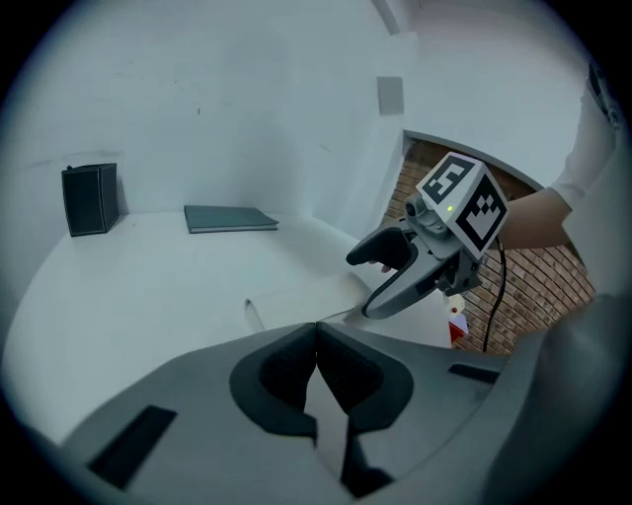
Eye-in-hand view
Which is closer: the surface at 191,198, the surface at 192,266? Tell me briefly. Closer: the surface at 192,266
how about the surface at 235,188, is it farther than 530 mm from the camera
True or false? false
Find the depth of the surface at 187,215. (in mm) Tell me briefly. Estimated at 271 mm.
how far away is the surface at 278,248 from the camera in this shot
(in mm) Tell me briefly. It's roughly 317 mm from the lens.
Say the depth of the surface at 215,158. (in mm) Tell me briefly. It's 314 mm away.
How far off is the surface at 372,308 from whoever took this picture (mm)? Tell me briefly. Looks like 135 mm.
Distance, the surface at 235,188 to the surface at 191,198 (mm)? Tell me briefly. Roughly 131 mm in a straight line.
